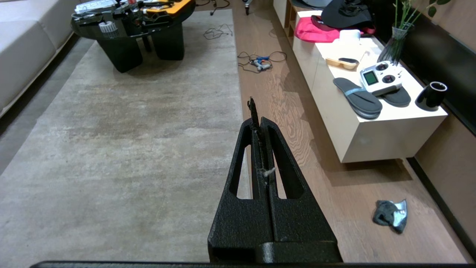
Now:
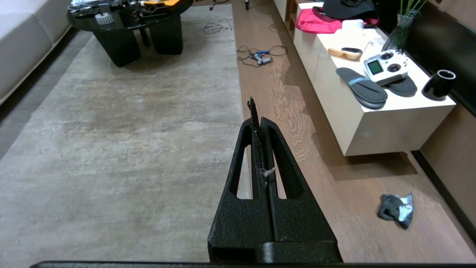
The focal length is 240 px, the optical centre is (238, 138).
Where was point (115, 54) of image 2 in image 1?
[118, 59]
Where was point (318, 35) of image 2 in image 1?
[316, 44]
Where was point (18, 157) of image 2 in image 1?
[24, 162]
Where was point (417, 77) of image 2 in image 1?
[411, 87]
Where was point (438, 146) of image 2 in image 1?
[432, 153]
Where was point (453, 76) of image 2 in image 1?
[444, 88]
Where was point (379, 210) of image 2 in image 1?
[374, 215]
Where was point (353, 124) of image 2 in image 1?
[350, 132]
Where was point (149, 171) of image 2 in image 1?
[152, 177]
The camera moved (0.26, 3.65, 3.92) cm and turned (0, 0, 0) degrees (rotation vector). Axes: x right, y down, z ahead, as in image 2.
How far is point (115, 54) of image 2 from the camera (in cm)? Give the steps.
In image 1: (118, 59)
Lens distortion: small
Without the rotation = (118, 59) rotated by (0, 0, 0) degrees = (118, 59)
Disparity in y = 59 - 54 = 5 px, too small to triangulate
Estimated depth ~ 182.4 cm
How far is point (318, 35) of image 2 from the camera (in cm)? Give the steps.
In image 1: (316, 44)
Lens distortion: small
Without the rotation = (316, 44) rotated by (0, 0, 0) degrees = (316, 44)
Disparity in y = 44 - 35 = 9 px, too small to triangulate
Estimated depth ~ 135.3 cm
